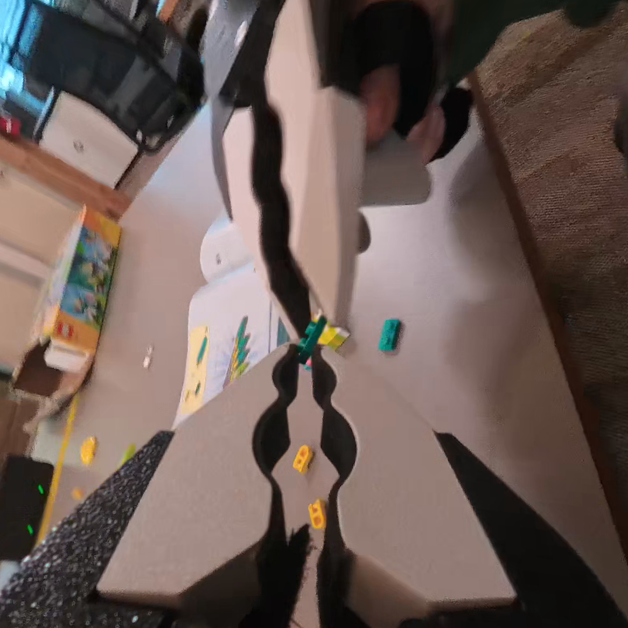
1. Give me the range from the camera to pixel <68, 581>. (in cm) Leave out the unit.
6
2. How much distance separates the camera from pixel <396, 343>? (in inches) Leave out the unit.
9
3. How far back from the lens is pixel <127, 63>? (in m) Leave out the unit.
1.99
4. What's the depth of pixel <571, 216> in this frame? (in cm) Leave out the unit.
96
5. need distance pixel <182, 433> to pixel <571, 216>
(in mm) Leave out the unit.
1045
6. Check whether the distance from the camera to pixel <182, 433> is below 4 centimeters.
No
